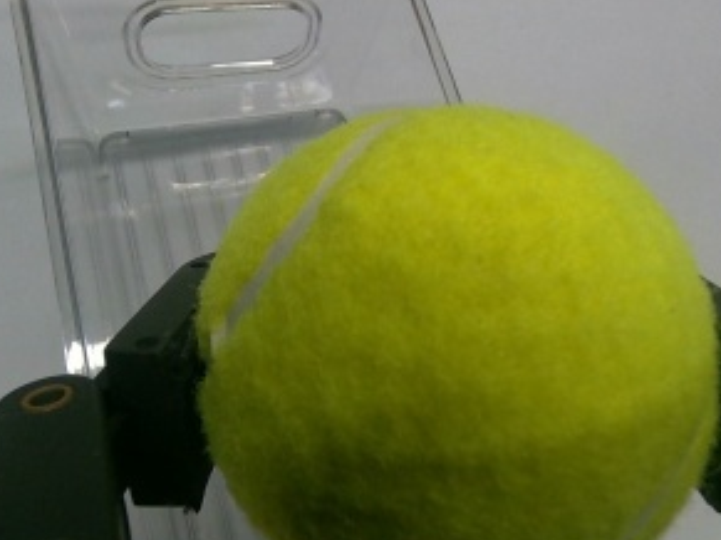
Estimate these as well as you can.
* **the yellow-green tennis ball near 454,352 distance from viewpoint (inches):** 2
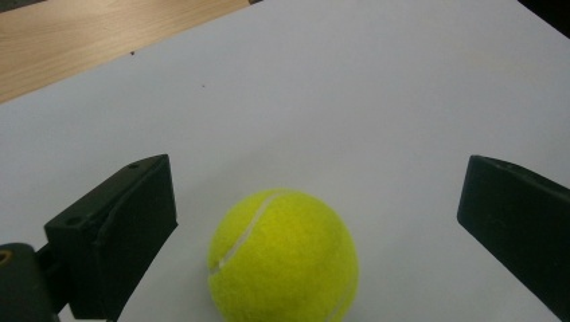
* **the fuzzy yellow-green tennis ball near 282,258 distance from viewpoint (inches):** 4
